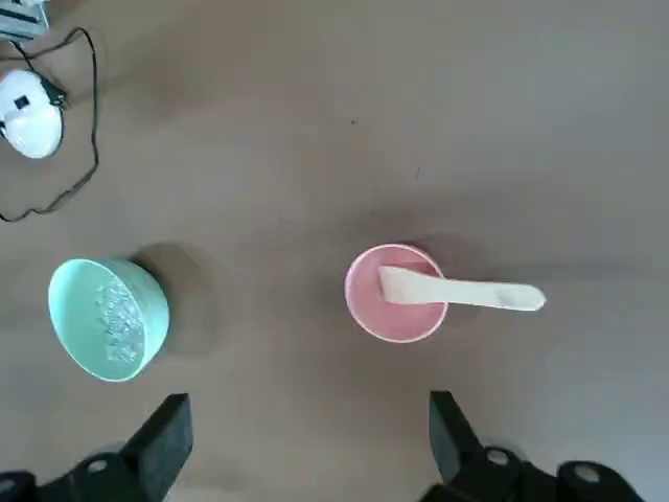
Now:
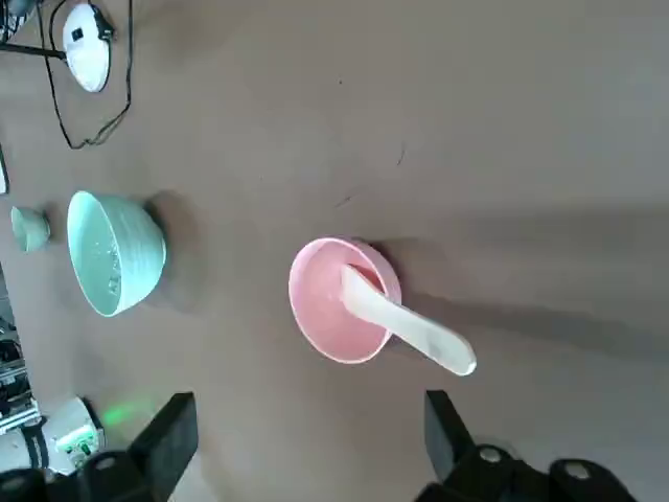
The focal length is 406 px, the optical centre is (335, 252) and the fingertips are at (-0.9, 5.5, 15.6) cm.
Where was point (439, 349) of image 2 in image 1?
[509, 300]
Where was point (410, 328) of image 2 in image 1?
[476, 293]
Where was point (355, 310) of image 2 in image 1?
[407, 298]
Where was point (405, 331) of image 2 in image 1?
[470, 296]
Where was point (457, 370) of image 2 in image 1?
[529, 308]
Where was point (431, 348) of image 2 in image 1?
[501, 301]
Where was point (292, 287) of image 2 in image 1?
[349, 293]
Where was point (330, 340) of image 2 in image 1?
[388, 328]
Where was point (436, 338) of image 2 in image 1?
[505, 293]
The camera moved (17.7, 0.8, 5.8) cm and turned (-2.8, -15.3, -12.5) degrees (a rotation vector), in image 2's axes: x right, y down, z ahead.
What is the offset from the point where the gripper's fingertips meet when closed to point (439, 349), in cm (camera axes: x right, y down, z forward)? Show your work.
In image 1: (509, 300)
Lens distortion: small
Corrected for the turn = (509, 300) rotated by (2.8, 15.3, 12.5) degrees = (639, 342)
Shift in x = 639 - 439 = 200 px
Pixels from centre = 639 - 335 = 304 px
Depth = (focal length · move right - pixels from centre · move ahead) / shift = (406 · 17.7 - 304 · 5.8) / 200 = (7186.2 - 1763.2) / 200 = 5423 / 200 = 27.1 cm
Right of the camera = (x - centre x) · depth / focal length = (439 - 335) · 27.1 / 406 = 6.9 cm
Down from the camera = (y - centre y) · depth / focal length = (349 - 252) · 27.1 / 406 = 6.5 cm
Offset = (right, down, depth) - fingertips = (6.9, 6.5, 27.1) - (-0.9, 5.5, 15.6) = (7.8, 1.0, 11.5) cm
Is that point where the fingertips would close? no
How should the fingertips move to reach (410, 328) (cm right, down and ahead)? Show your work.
In image 1: (476, 293)
Lens distortion: small
Corrected for the turn = (476, 293) rotated by (2.8, 15.3, 12.5) degrees = (599, 324)
Shift in x = 599 - 410 = 189 px
Pixels from centre = 599 - 335 = 264 px
Depth = (focal length · move right - pixels from centre · move ahead) / shift = (406 · 17.7 - 264 · 5.8) / 189 = (7186.2 - 1531.2) / 189 = 5655 / 189 = 29.9 cm
Right of the camera = (x - centre x) · depth / focal length = (410 - 335) · 29.9 / 406 = 5.5 cm
Down from the camera = (y - centre y) · depth / focal length = (328 - 252) · 29.9 / 406 = 5.6 cm
Offset = (right, down, depth) - fingertips = (5.5, 5.6, 29.9) - (-0.9, 5.5, 15.6) = (6.4, 0.1, 14.3) cm
Is that point where the fingertips would close? no
